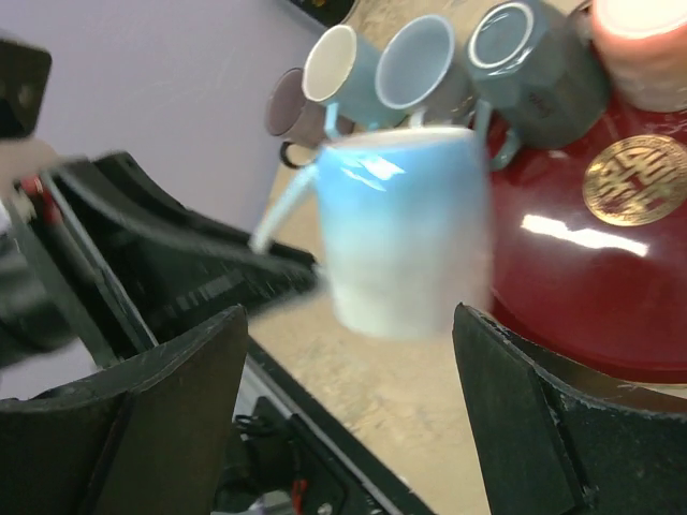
Question: Is the spot at pixel <371, 489> or the spot at pixel <564, 156> the nearer one?
Answer: spot at pixel <564, 156>

Question: Between the spot at pixel <361, 177> and the spot at pixel <421, 494>, which is at greater depth?
Answer: spot at pixel <421, 494>

Question: For the spot at pixel <250, 76> and the spot at pixel <83, 122>, whose distance to the camera is larger?
Answer: spot at pixel <250, 76>

Question: Range to the spot at pixel <244, 91> (meters)? Digits only.
Answer: 0.641

Question: If you stretched a string from the spot at pixel <250, 76> straight to the spot at pixel <421, 494>, how long would it be (meters)? Digits only.
Answer: 0.602

